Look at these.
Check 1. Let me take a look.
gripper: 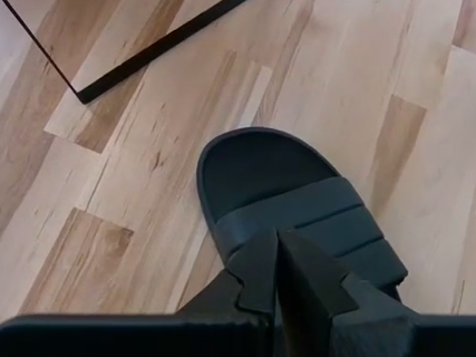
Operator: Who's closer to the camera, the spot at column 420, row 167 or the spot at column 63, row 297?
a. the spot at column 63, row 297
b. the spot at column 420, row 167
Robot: a. the spot at column 63, row 297
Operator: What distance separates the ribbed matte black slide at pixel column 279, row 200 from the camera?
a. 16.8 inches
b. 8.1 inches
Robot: b. 8.1 inches
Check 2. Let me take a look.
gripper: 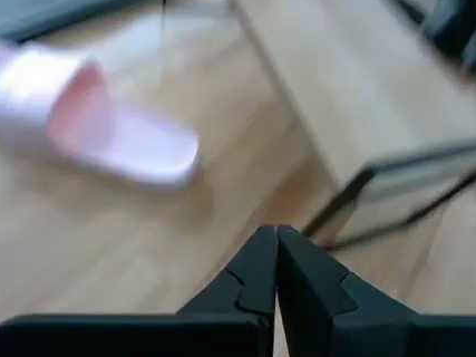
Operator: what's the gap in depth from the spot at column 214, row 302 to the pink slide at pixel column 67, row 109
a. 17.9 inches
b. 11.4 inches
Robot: b. 11.4 inches
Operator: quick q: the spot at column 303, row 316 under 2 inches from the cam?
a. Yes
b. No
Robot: b. No
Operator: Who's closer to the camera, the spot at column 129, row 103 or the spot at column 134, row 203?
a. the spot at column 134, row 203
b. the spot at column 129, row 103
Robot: a. the spot at column 134, row 203
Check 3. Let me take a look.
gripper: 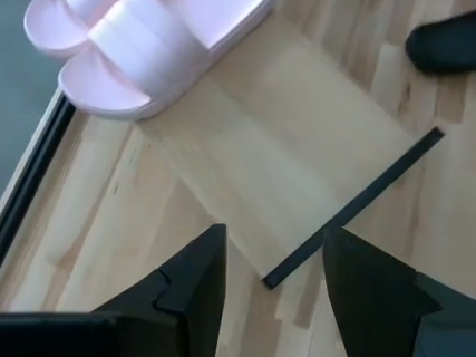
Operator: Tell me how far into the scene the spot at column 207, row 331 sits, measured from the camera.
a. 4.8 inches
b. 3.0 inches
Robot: b. 3.0 inches
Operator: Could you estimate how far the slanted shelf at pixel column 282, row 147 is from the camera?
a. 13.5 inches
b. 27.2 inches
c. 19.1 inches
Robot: a. 13.5 inches
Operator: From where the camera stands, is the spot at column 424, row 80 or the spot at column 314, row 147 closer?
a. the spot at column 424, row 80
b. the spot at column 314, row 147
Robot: b. the spot at column 314, row 147
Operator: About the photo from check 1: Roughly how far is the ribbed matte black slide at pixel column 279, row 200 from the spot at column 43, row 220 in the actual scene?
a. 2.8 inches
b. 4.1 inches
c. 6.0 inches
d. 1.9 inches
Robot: c. 6.0 inches
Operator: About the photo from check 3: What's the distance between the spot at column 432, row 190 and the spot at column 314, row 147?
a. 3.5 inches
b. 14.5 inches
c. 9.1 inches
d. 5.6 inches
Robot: c. 9.1 inches
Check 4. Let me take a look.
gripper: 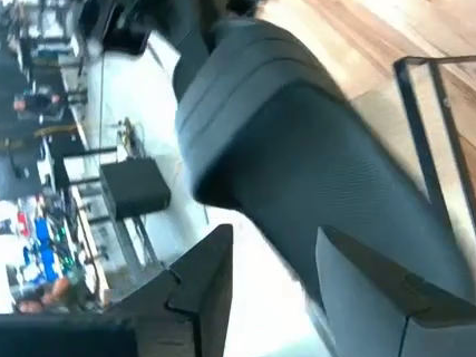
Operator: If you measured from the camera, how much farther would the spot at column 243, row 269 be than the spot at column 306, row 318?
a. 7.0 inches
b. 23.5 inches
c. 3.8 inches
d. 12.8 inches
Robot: b. 23.5 inches
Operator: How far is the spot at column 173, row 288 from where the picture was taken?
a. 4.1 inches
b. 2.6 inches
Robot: b. 2.6 inches
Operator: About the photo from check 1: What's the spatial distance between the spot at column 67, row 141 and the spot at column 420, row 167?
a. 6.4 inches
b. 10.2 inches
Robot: b. 10.2 inches
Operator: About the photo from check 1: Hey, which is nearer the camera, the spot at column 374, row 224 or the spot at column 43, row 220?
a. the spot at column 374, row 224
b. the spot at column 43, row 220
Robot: a. the spot at column 374, row 224
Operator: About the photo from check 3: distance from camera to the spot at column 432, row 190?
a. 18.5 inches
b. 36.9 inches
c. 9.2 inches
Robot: a. 18.5 inches
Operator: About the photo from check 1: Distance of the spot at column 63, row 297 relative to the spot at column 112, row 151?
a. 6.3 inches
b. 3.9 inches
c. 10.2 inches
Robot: b. 3.9 inches
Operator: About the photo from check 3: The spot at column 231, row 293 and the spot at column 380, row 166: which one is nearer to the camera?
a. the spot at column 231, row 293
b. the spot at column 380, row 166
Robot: b. the spot at column 380, row 166
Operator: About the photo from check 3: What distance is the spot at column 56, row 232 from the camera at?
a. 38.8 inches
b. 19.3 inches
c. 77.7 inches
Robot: b. 19.3 inches
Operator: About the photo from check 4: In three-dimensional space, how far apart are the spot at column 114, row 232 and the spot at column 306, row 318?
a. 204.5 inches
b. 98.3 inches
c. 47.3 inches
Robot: b. 98.3 inches
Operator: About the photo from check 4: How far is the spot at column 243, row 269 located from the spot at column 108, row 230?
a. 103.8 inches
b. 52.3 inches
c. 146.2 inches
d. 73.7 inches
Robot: d. 73.7 inches
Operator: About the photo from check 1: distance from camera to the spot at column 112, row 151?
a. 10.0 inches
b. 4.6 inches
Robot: a. 10.0 inches
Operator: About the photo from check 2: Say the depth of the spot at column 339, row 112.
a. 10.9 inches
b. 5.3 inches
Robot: a. 10.9 inches
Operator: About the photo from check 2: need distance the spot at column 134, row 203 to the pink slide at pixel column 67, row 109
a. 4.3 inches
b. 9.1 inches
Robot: a. 4.3 inches
